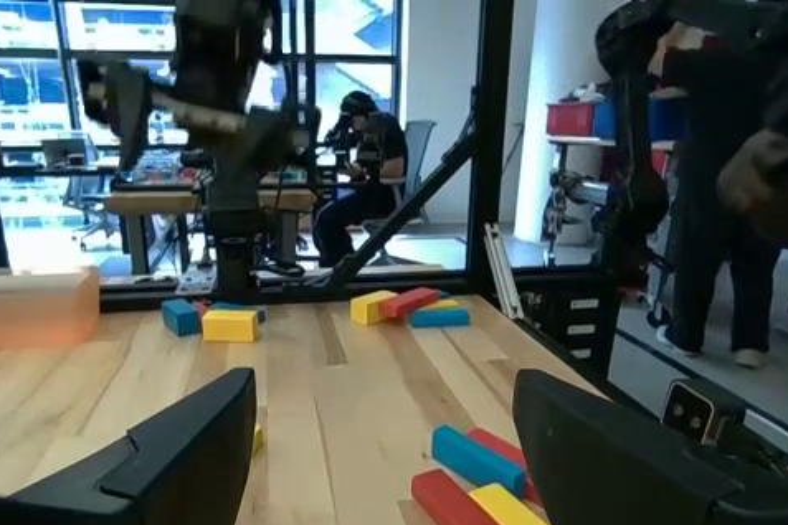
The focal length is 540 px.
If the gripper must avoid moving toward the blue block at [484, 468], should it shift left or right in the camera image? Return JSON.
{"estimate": "left"}
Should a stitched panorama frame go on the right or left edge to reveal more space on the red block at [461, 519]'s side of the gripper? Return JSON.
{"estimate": "right"}
